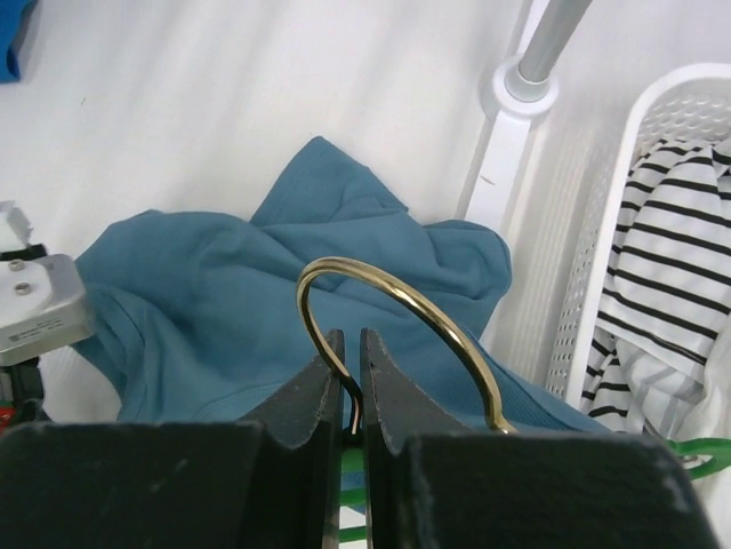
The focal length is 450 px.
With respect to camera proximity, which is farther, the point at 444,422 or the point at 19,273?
the point at 19,273

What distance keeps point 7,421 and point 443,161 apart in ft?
1.078

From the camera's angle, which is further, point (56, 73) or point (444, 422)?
point (56, 73)

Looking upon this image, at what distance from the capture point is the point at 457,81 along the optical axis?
1.273 feet

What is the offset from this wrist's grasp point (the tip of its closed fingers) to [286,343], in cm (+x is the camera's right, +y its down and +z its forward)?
(-5.1, 2.5, 16.2)

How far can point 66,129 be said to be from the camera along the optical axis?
362 mm

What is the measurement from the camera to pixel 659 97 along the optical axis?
0.988 ft

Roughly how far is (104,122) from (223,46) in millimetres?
118

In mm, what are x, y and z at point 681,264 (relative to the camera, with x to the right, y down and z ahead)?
(218, -9, 306)

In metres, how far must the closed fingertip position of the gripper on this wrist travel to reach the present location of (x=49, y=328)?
0.141

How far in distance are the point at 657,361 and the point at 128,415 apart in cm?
36.6

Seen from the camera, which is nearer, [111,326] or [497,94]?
[111,326]

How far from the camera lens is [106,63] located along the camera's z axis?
0.374 metres

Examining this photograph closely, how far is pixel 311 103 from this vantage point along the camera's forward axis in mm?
377

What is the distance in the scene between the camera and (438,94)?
38.5 centimetres

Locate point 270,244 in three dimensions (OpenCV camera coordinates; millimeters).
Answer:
(-67, -24, 316)

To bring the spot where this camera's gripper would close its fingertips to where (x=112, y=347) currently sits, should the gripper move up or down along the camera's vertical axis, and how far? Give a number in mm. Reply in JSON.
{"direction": "down", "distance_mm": 28}

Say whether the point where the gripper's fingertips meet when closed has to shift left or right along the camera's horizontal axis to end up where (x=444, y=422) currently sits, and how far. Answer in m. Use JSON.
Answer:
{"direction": "right", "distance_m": 0.017}

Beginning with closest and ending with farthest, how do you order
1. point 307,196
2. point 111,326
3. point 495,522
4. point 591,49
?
1. point 495,522
2. point 111,326
3. point 307,196
4. point 591,49

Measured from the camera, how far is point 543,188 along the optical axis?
1.230ft

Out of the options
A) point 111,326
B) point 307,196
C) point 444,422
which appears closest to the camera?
point 444,422

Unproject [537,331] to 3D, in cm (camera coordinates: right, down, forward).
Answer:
(13.6, 4.2, 35.3)

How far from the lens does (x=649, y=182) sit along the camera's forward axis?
345 mm

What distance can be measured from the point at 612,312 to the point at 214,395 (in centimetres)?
28.6

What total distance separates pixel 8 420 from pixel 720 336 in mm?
402

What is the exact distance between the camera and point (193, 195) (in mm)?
358

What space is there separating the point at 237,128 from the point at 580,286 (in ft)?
0.959
